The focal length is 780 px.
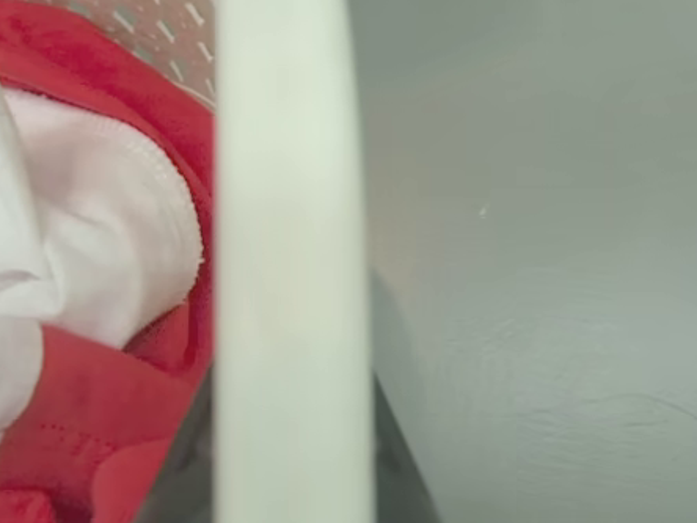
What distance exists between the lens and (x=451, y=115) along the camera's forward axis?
0.235 m

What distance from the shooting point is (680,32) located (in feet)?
0.749

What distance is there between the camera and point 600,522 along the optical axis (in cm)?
20.8

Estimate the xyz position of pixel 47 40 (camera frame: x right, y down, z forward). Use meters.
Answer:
(-0.076, -0.056, 0.198)

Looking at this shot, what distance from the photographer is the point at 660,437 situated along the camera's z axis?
21.0 cm

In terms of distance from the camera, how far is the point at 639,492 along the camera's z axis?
20.8cm

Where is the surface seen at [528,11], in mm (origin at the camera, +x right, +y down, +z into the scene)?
(52, -72, 236)

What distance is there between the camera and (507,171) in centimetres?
23.0

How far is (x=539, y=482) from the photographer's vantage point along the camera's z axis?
21.1 cm

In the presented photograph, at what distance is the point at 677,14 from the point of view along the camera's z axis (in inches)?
9.03

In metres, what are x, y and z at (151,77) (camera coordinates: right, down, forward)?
(-0.050, -0.047, 0.201)

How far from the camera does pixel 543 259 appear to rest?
0.733ft
